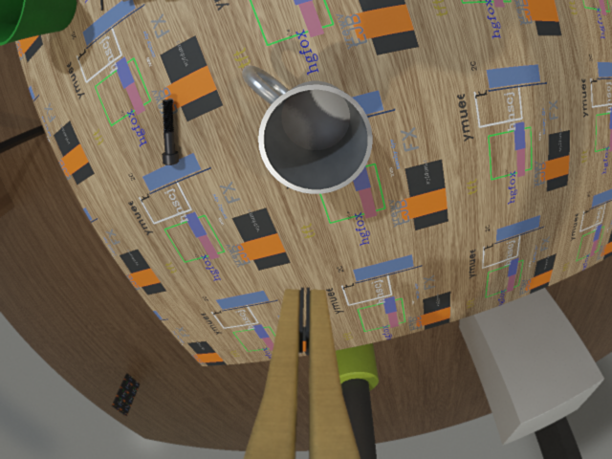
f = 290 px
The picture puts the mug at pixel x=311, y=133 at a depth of 10.7 inches.
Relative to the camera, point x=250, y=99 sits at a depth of 10.2 inches.
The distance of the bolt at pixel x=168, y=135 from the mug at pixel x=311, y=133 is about 5.8 inches.
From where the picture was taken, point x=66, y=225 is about 57.3 inches away.
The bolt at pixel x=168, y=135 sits 10.4 inches from the camera.
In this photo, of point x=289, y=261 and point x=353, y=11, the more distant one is point x=289, y=261.
